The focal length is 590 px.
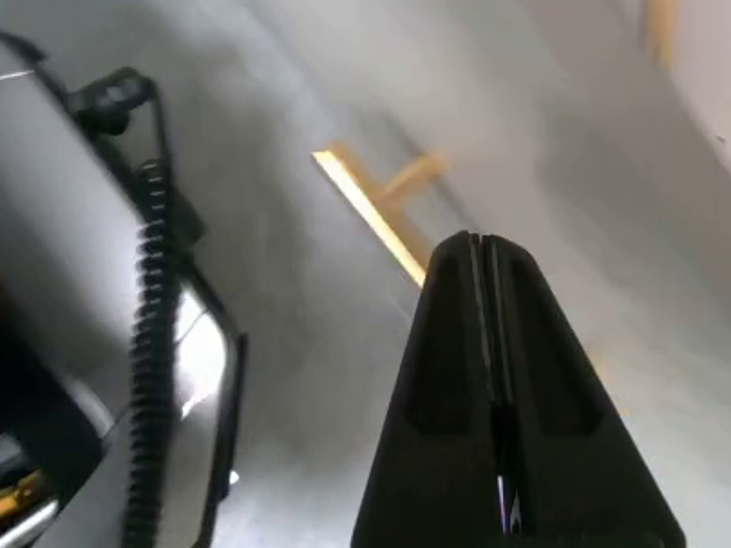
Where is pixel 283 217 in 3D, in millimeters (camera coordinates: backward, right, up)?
(-687, -91, 64)

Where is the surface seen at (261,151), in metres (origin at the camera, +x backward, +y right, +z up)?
(-0.680, -0.115, 0.139)

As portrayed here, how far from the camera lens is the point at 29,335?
0.427m

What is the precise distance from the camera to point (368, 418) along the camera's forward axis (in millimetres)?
698

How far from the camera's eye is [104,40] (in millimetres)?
671

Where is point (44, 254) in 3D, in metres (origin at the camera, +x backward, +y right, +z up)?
(-0.421, -0.213, 0.013)

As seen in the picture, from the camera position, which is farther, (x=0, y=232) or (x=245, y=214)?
(x=245, y=214)

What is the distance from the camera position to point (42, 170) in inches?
16.43

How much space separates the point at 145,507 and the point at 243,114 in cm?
42.3

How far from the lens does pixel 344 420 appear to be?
27.73 inches

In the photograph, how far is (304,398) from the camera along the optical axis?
0.701 m

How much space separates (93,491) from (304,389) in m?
0.298

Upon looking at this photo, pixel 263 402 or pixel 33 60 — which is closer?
pixel 33 60

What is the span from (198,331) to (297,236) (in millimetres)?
275

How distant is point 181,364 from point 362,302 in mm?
294

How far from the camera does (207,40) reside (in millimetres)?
669

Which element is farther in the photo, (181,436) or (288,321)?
(288,321)

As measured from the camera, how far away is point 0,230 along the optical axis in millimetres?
419

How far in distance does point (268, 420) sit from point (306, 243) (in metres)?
0.211

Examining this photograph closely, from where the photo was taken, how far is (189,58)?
2.202 ft

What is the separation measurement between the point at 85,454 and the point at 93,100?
0.253 metres
